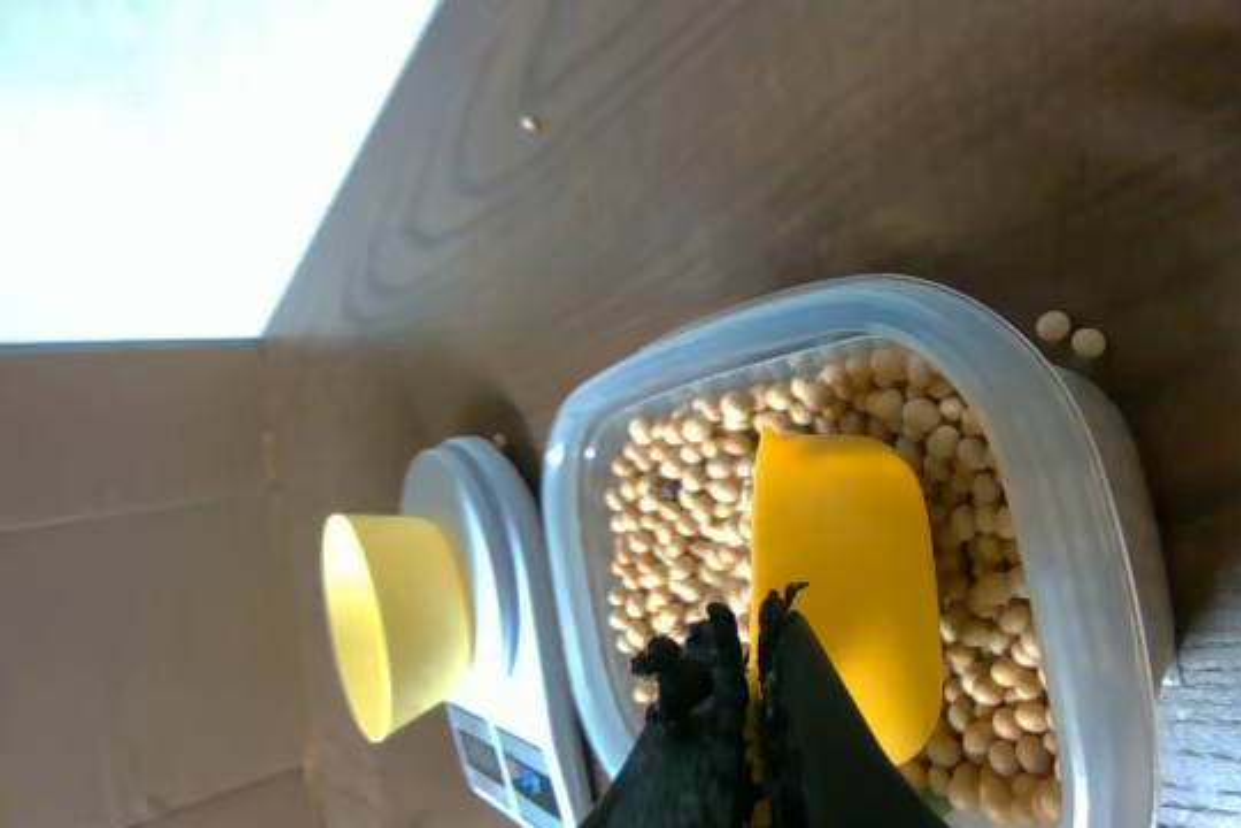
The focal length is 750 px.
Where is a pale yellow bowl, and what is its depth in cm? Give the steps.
Location: (396, 594)
Opposite edges: (382, 517), (416, 716)
Apparent size = √((416 - 382)² + (716 - 517)²) = 202 px
Physical size ≈ 10.0 cm
Distance from the camera = focal length × physical size / apparent size = 750 × 10.0 / 202 = 37.1 cm
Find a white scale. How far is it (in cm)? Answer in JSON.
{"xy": [513, 714], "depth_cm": 39.4}
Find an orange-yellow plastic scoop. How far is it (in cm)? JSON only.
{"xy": [839, 518], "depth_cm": 12.6}
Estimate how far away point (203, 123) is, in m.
0.528
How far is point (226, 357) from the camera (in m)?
1.044
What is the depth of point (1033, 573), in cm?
10.8
